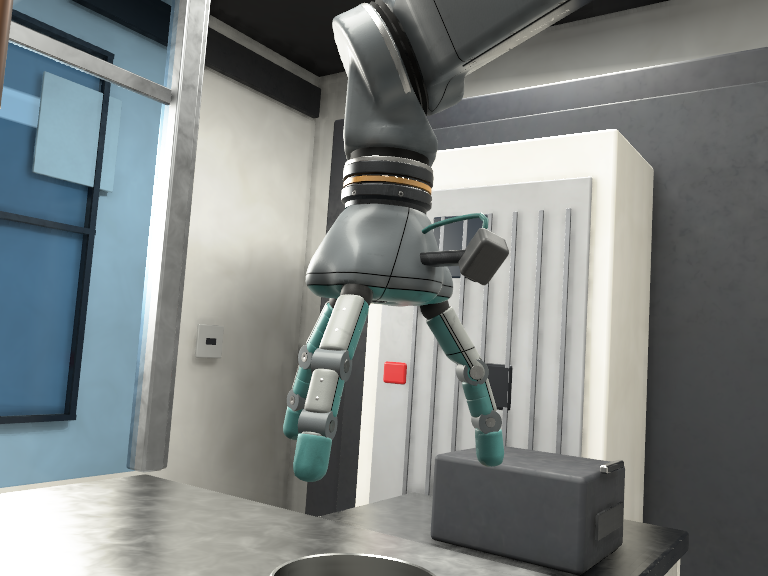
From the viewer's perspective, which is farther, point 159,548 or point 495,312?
point 495,312

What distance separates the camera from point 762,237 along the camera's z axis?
2.285 meters

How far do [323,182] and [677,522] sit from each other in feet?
11.031

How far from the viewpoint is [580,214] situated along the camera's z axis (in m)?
2.131

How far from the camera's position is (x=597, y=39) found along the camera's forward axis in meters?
3.903

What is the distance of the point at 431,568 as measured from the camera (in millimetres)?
1054

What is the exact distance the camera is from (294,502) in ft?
15.619

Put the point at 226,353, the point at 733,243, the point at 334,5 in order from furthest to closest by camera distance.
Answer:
the point at 226,353 > the point at 334,5 > the point at 733,243

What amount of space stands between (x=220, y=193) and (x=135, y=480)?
2.969m

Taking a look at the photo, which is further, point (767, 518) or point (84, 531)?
point (767, 518)

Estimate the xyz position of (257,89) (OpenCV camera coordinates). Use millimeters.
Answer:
(-829, -1301, 4481)

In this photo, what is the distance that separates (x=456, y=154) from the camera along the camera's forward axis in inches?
95.32

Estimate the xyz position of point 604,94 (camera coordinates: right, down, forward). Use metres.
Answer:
(0.858, -0.753, 2.659)

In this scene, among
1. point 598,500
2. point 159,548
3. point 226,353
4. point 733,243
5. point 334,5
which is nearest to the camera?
point 159,548

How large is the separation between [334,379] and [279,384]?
4470 mm

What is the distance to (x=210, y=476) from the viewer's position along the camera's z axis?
4231 millimetres

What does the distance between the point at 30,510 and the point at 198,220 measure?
120.54 inches

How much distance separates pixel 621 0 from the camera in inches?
146.93

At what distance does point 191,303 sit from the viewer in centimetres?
410.3

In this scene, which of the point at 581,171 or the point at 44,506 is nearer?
the point at 44,506

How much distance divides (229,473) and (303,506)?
0.643 meters

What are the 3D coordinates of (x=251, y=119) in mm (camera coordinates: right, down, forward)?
(-874, -1111, 4508)

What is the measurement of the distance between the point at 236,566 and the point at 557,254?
147.7 cm
